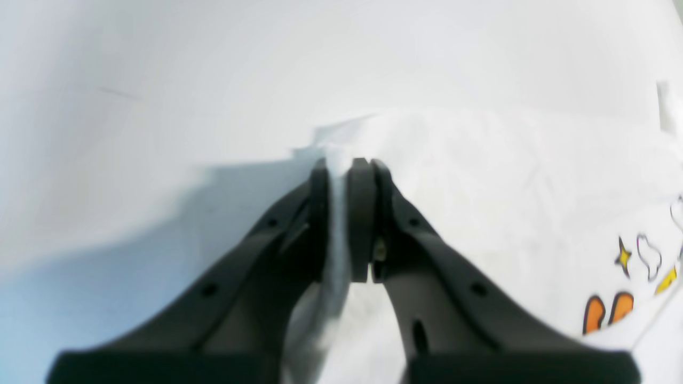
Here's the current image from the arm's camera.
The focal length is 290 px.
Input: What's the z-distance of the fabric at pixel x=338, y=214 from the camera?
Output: It's 101 millimeters away.
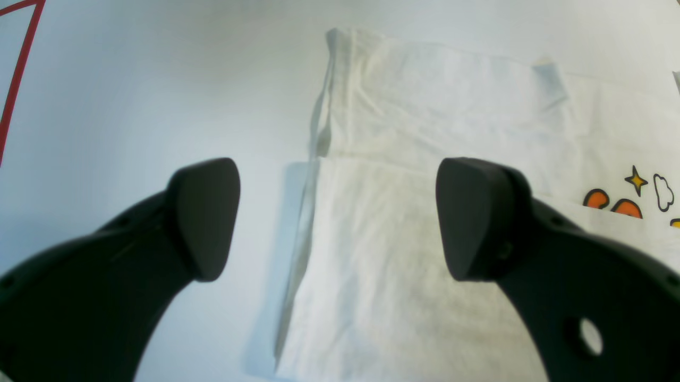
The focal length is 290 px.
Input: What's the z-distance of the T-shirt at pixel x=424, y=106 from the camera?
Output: It's 275 millimeters away.
